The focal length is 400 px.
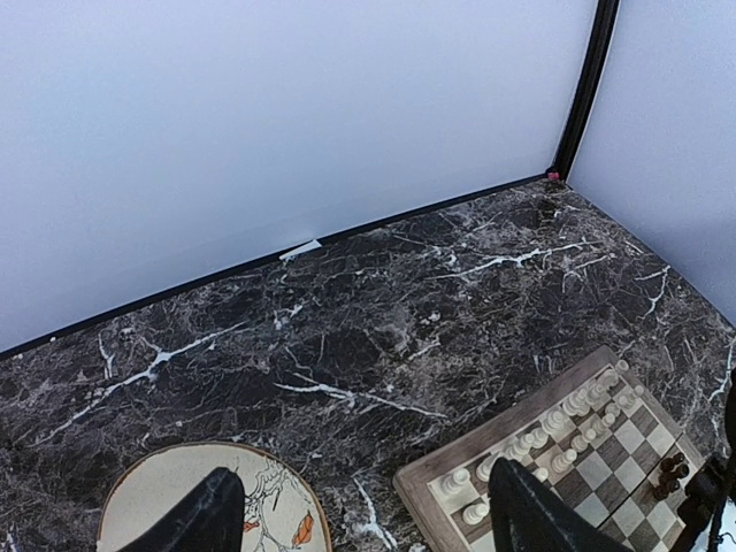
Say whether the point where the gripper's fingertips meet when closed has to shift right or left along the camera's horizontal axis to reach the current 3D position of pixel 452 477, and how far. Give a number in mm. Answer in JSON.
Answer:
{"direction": "right", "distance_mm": 74}

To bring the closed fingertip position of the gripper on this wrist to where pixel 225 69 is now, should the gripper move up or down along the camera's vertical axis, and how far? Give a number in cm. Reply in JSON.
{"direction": "up", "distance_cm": 26.7}

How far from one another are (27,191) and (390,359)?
0.43 metres

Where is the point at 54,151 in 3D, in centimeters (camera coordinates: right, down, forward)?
(-30.6, -12.7, 30.3)

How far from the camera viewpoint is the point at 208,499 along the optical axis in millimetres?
71

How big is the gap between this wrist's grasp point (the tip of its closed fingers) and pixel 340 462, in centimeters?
25.7

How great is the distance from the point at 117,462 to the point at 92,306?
0.23 metres

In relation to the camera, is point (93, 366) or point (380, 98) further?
point (380, 98)

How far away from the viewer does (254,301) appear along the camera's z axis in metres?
0.46

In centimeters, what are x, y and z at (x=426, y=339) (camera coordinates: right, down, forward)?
(7.4, 6.8, 42.5)

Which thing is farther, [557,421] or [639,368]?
[639,368]

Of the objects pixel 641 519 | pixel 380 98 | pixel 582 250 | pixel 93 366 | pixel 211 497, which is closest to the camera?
pixel 211 497

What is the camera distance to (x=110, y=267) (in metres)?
0.42

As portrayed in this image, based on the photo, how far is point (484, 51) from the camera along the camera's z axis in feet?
1.60

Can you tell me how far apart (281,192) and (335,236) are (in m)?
0.10

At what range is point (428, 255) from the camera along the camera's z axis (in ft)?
1.72

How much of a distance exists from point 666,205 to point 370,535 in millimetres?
722

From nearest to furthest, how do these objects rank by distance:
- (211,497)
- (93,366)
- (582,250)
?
(211,497) → (93,366) → (582,250)

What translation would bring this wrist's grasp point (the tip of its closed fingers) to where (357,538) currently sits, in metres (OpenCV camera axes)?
(-0.003, 0.159, 0.182)

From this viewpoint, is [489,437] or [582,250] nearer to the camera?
[489,437]

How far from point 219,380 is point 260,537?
0.546ft

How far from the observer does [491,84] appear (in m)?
0.54

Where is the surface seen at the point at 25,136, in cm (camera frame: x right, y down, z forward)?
(-32.6, -13.9, 27.4)

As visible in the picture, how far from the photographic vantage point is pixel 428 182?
0.61 meters

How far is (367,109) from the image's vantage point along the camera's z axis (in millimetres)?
467

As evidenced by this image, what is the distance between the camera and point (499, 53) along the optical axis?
0.50 m

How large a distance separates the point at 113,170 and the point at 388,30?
35.0 cm
